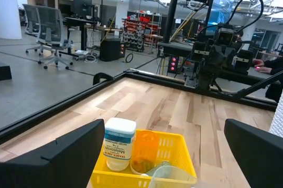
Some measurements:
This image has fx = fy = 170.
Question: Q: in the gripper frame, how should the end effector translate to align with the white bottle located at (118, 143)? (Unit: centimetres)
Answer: Left 5.9 cm and down 10.3 cm

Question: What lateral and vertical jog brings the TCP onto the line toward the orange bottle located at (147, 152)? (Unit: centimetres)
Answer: Left 1.5 cm and down 13.7 cm

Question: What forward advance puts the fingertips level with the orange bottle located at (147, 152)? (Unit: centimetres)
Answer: 14.6 cm

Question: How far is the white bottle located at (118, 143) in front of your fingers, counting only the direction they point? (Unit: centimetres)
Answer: 12.2 cm

